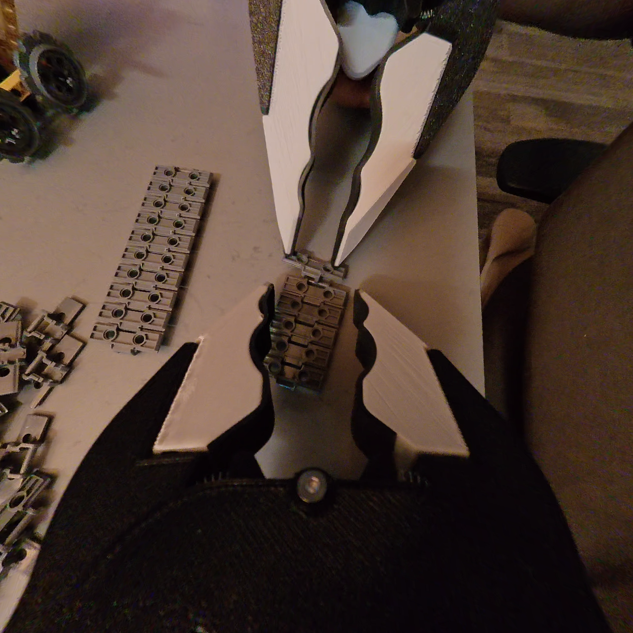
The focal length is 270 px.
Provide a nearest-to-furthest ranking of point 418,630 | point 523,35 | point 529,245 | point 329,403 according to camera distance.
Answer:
point 418,630
point 329,403
point 529,245
point 523,35

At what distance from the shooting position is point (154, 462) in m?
0.059

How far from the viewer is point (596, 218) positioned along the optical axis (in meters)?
0.154

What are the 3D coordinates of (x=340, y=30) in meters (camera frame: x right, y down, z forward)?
(0.011, -0.133, 0.124)

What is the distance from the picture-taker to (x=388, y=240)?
0.577 feet

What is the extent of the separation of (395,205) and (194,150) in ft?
0.480

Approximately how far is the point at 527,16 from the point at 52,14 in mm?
380

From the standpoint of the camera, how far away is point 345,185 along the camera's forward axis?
0.186 metres

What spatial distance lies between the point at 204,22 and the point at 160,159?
0.145m

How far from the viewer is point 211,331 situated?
10.0 centimetres

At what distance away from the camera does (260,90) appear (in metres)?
0.115

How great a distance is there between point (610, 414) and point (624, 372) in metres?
0.021

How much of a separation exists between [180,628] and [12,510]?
0.490ft

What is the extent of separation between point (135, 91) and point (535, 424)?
0.352 m

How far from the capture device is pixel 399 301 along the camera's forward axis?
16.4 centimetres

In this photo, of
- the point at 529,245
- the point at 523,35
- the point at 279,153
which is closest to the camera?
the point at 279,153

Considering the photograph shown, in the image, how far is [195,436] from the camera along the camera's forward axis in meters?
0.065

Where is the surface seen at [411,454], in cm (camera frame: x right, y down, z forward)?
(2.2, 3.2, 6.3)

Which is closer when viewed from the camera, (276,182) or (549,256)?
(276,182)

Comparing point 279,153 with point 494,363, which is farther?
point 494,363

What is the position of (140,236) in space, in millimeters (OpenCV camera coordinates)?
(-106, -48, 161)

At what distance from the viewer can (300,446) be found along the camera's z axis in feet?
0.459
